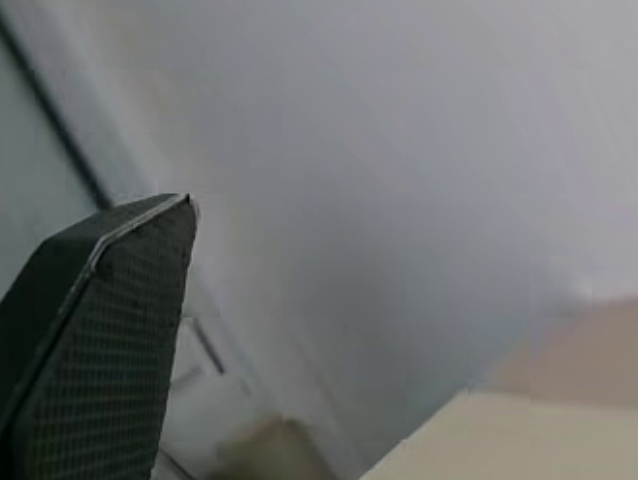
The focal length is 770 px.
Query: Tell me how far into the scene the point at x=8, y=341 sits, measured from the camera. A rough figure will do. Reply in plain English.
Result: Looks like 3 inches.
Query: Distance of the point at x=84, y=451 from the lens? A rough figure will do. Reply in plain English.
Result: Its depth is about 3 inches.
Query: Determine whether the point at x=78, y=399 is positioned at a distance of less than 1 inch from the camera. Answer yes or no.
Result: no
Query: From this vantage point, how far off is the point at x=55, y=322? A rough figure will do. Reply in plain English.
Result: Roughly 3 inches.
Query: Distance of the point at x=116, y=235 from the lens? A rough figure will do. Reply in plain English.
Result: Maybe 3 inches.
